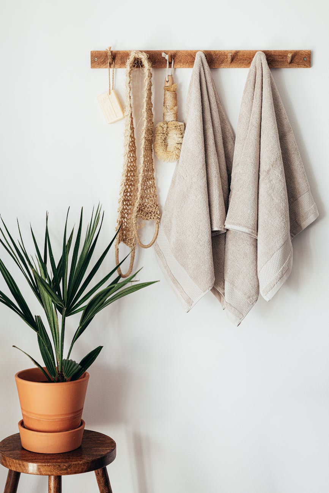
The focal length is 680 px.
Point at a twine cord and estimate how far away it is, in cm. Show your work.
Location: (112, 64)
Opposite edges: (109, 46), (110, 93)
Size in the image = √((110 − 109)² + (93 − 46)²) = 47 px
True size ≈ 12.0 cm
Depth = focal length × true size ÷ size in the image = 680 × 12.0 ÷ 47 = 173.6 cm
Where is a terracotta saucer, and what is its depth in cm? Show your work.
Location: (51, 440)
Opposite edges: (21, 440), (82, 440)
Size in the image = 82 − 21 = 61 px
True size ≈ 13.9 cm
Depth = focal length × true size ÷ size in the image = 680 × 13.9 ÷ 61 = 155.0 cm
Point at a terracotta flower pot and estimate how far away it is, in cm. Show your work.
Location: (50, 401)
Opposite edges: (18, 390), (82, 412)
Size in the image = √((82 − 18)² + (412 − 390)²) = 68 px
True size ≈ 15.4 cm
Depth = focal length × true size ÷ size in the image = 680 × 15.4 ÷ 68 = 154.0 cm
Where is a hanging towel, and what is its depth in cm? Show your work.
Location: (262, 197)
Opposite edges: (238, 323), (264, 55)
Size in the image = √((264 − 238)² + (323 − 55)²) = 269 px
True size ≈ 66.1 cm
Depth = focal length × true size ÷ size in the image = 680 × 66.1 ÷ 269 = 167.1 cm
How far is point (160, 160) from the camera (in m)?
1.768
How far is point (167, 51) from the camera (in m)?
1.745
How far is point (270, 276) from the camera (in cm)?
163.3
